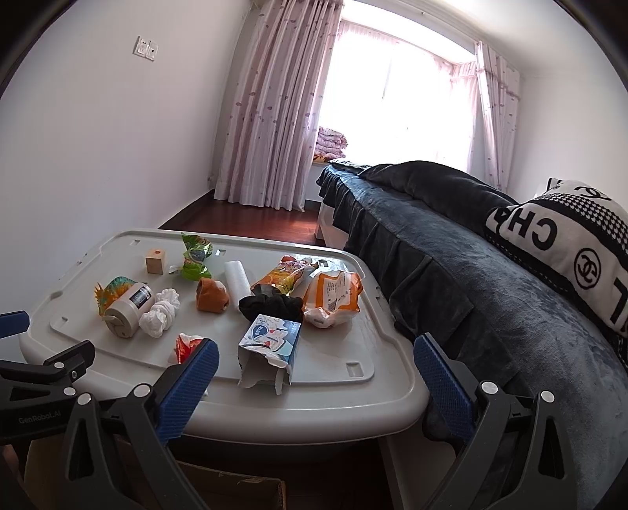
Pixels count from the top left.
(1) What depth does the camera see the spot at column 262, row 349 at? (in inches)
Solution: From the lens, the spot at column 262, row 349 is about 8.9 inches away.
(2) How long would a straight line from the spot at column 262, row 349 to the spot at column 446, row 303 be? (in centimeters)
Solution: The Euclidean distance from the spot at column 262, row 349 to the spot at column 446, row 303 measures 24.8 centimeters.
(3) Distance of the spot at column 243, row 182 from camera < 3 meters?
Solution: Yes
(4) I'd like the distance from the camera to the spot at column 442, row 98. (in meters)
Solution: Measured from the camera, the spot at column 442, row 98 is 2.073 meters away.
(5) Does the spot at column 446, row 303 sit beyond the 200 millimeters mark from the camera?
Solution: Yes
